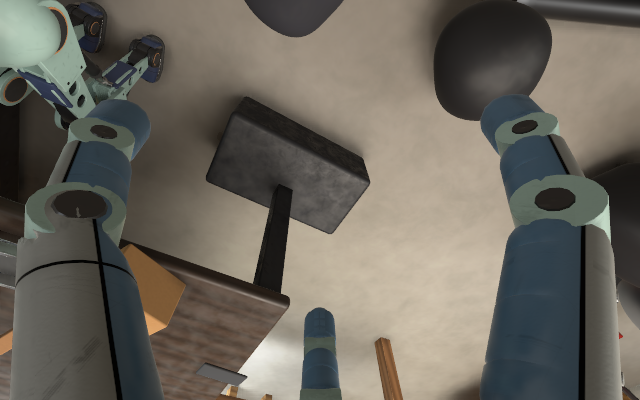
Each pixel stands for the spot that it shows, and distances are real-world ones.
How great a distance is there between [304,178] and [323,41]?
1.580 ft

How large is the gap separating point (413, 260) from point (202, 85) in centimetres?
132.7

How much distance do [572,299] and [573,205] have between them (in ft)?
0.075

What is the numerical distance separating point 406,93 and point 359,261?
0.901 meters

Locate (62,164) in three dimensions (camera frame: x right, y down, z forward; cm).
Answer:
(-6.4, -0.9, 7.4)

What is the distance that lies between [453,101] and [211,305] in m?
0.873

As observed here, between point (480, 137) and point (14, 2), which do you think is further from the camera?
point (480, 137)

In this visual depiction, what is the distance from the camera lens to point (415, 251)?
158.8 centimetres

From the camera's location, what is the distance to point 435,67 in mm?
901

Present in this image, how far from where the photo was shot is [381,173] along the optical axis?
1322 mm

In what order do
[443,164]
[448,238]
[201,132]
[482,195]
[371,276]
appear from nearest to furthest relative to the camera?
[201,132]
[443,164]
[482,195]
[448,238]
[371,276]

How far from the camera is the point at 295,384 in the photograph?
7.793 ft

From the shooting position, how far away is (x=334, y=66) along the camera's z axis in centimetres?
107.5

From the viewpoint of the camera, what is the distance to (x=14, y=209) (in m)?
0.523

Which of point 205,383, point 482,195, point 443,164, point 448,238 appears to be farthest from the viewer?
point 448,238

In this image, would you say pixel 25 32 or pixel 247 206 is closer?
pixel 25 32

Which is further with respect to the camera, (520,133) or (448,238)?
(448,238)

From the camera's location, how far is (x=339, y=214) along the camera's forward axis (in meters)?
1.171

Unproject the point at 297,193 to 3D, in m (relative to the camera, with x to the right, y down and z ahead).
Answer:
(-0.085, -0.025, 1.114)

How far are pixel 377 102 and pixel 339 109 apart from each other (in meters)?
0.149

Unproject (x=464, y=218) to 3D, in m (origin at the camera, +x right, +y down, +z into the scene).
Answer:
(0.719, 0.092, 1.470)

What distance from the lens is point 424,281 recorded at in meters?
1.721

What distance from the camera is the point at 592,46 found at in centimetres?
105.1
